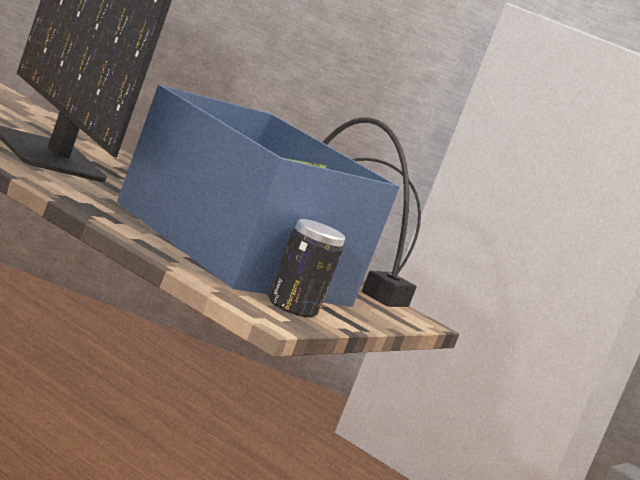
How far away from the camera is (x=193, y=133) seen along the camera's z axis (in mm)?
2415

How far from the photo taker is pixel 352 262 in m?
2.412

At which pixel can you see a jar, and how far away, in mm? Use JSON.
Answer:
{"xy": [306, 268], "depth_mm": 2247}

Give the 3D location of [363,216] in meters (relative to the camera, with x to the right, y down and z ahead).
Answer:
(0.071, -0.038, 2.386)

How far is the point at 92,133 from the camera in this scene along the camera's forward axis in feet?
8.382

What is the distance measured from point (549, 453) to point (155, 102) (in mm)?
2003

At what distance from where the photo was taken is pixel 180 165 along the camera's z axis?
7.970ft

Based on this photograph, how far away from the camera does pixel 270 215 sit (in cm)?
226.8

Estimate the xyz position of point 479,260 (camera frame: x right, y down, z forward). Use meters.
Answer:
(0.462, 0.059, 4.226)

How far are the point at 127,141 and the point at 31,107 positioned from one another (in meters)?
1.700

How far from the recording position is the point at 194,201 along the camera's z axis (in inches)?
93.95

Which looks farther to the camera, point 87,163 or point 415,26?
point 415,26

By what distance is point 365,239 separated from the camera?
240.9cm

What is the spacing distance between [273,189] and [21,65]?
864 millimetres

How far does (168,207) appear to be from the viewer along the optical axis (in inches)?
95.98

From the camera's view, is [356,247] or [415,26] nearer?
[356,247]

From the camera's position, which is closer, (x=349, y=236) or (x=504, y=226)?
(x=349, y=236)

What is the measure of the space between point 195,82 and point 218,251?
248.8 centimetres
